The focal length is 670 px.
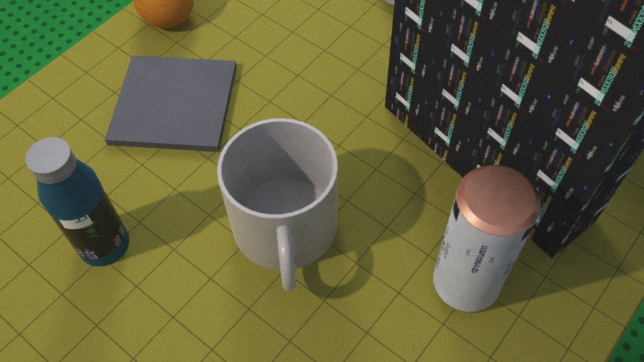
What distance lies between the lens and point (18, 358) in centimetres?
51.3

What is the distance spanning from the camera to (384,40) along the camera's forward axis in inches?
27.00

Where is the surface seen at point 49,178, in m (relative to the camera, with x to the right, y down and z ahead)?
(-0.184, -0.002, 0.453)

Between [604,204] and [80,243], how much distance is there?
1.356 feet

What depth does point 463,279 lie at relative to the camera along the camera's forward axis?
1.573ft

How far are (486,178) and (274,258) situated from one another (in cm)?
18.6

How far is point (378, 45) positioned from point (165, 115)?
22.4 cm

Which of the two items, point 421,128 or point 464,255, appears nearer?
point 464,255

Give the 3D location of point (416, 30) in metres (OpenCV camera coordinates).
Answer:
(0.074, -0.118, 0.526)

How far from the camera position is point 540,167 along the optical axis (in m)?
0.494

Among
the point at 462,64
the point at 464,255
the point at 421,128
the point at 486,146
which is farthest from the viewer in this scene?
the point at 421,128

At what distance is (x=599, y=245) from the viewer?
555 mm

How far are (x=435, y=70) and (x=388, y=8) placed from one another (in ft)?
0.660

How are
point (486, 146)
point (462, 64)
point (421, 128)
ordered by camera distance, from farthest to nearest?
1. point (421, 128)
2. point (486, 146)
3. point (462, 64)

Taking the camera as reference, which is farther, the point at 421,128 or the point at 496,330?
the point at 421,128

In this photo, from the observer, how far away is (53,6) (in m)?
1.846

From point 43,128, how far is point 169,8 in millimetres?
168

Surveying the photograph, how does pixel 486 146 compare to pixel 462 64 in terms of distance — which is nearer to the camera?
pixel 462 64

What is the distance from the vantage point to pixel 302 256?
21.03 inches

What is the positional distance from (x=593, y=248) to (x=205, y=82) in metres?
0.381

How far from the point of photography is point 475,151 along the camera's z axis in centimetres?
55.2

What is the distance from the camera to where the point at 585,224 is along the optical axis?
540mm

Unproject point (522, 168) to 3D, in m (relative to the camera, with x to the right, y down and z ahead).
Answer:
(0.153, -0.010, 0.512)
